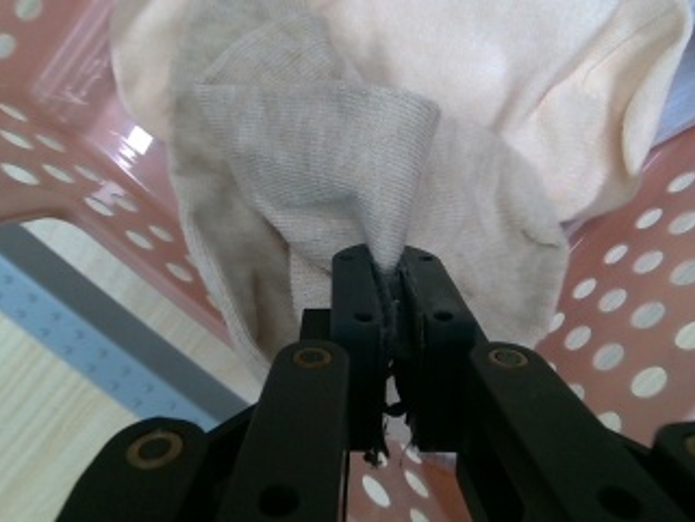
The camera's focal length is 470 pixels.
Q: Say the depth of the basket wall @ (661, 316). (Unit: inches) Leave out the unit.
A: 4.8
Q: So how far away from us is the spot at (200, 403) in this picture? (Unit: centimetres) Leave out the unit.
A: 10.0
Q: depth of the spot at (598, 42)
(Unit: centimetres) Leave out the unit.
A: 14.2
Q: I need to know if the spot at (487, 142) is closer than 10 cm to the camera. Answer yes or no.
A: no
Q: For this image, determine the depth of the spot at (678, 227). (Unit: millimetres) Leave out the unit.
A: 140
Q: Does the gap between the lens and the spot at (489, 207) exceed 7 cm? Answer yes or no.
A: yes
